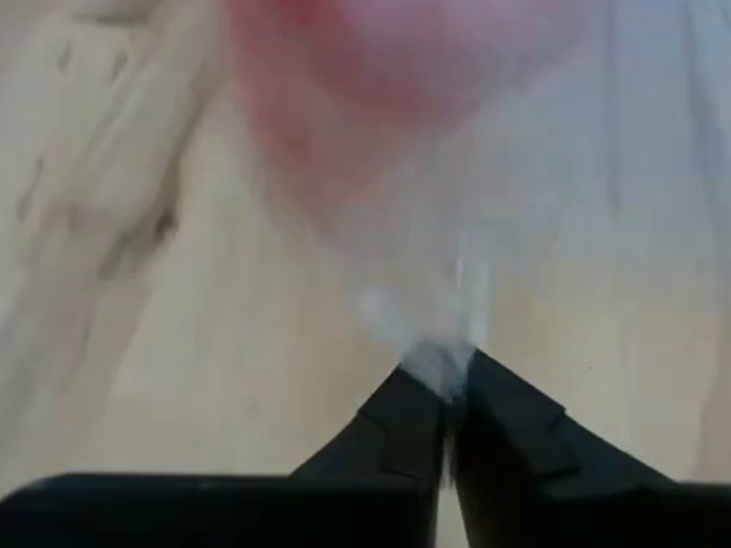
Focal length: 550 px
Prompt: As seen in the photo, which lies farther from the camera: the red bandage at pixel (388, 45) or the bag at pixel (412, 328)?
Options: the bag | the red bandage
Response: the red bandage

